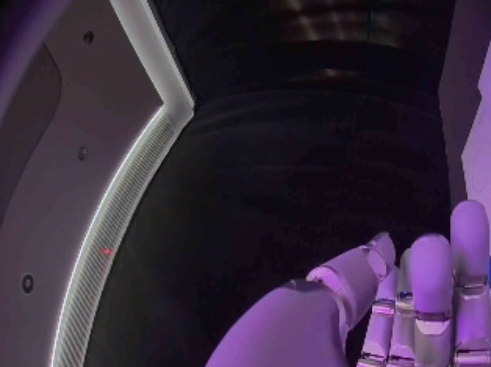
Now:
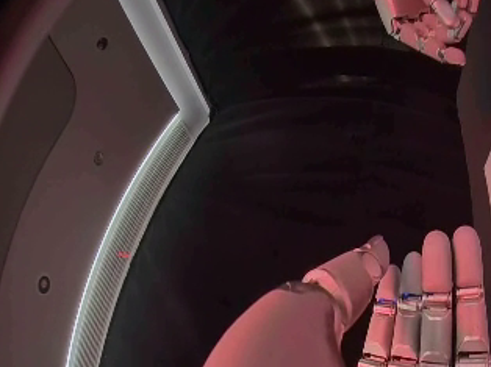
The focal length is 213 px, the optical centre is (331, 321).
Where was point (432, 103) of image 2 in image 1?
[416, 97]
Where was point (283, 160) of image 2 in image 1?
[267, 152]
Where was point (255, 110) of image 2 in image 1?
[240, 103]
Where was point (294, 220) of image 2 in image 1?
[277, 212]
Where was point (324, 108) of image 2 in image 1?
[308, 101]
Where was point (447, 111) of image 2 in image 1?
[431, 104]
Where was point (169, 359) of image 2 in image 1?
[154, 355]
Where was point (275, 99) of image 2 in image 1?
[260, 92]
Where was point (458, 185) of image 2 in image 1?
[441, 176]
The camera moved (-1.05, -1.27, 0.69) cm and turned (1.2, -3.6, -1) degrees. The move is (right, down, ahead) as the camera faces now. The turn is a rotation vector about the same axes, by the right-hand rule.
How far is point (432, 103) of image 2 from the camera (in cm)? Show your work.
In image 1: (416, 97)
Lens distortion: too large to triangulate
Estimated depth ≈ 85.9 cm
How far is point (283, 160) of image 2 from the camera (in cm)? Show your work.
In image 1: (267, 152)
Lens distortion: too large to triangulate
Estimated depth ≈ 91.1 cm
